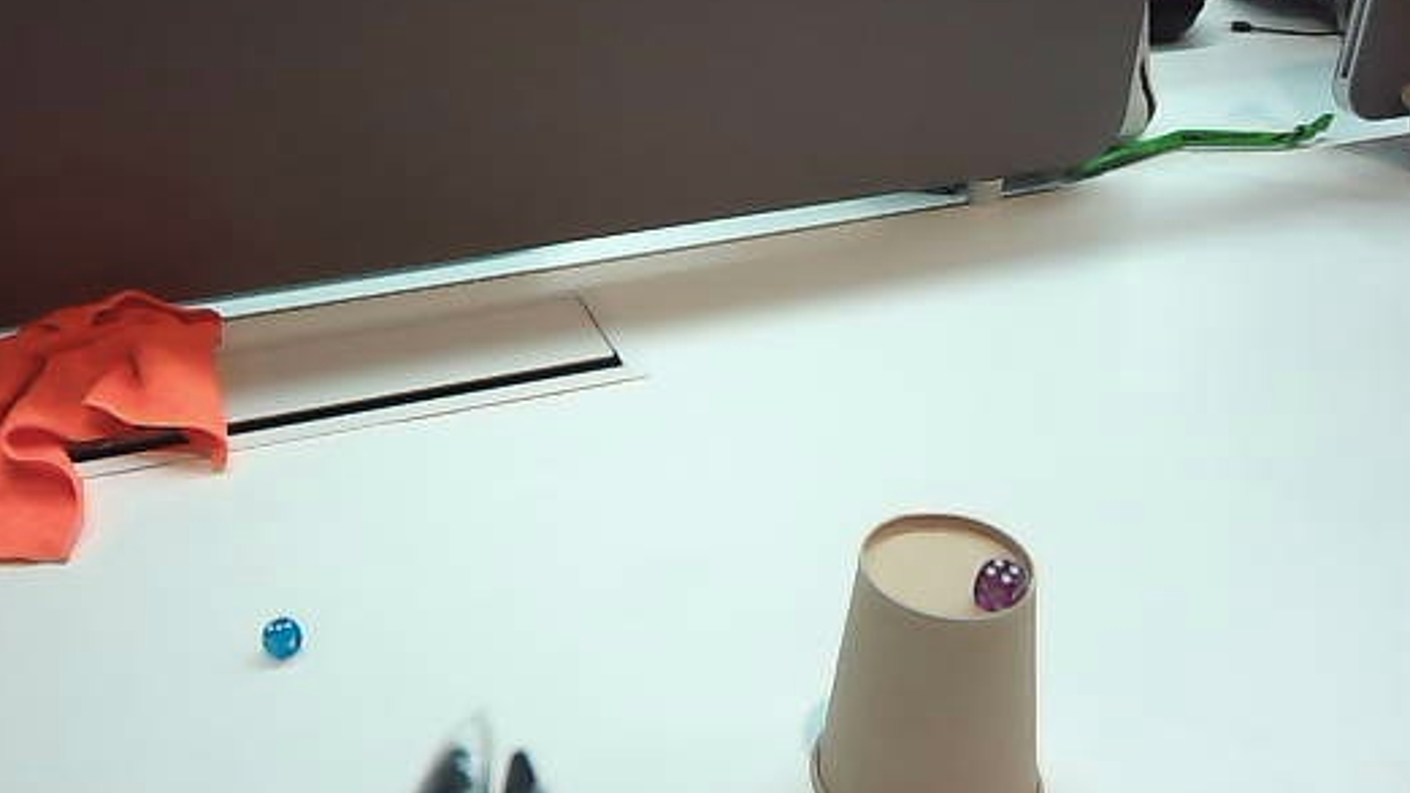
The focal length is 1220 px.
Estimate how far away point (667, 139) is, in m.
0.77
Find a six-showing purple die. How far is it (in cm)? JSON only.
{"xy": [1002, 577], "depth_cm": 36.6}
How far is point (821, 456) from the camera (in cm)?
60.1
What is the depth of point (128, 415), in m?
0.61
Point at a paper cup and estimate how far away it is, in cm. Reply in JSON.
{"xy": [924, 753], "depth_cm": 37.7}
